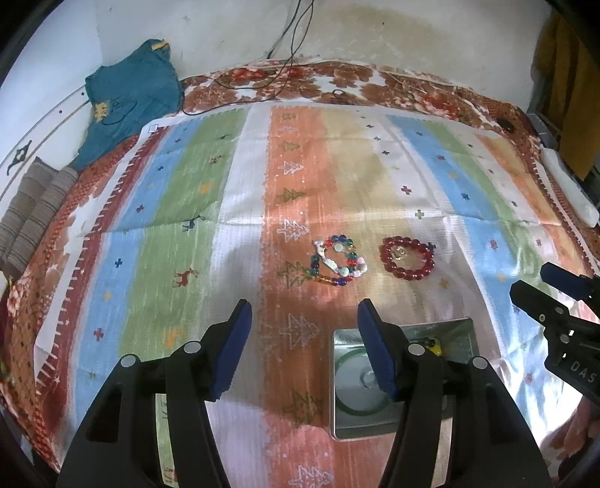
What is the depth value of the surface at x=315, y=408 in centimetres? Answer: 17.9
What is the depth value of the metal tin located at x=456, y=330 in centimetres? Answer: 18.0
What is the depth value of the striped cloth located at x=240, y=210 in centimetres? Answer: 31.5
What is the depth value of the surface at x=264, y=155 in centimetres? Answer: 38.9
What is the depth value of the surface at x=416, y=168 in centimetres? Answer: 38.4
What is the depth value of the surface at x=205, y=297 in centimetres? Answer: 24.1
